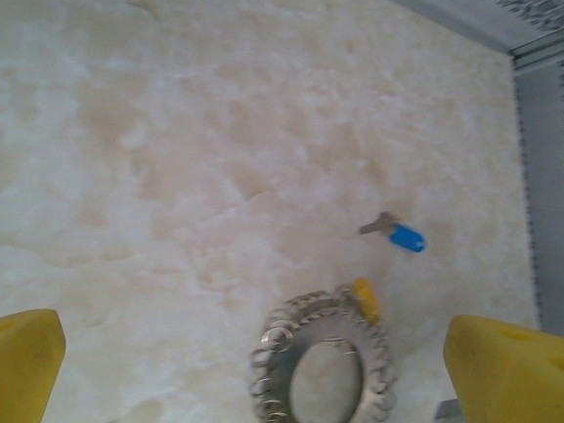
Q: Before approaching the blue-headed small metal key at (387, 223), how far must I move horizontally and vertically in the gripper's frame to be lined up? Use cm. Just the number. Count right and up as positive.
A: +14.5, -14.3
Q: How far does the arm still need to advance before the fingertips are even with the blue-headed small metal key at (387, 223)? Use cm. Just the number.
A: 29.4
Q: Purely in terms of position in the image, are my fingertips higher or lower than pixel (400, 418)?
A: higher
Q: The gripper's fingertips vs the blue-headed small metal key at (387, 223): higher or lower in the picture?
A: lower
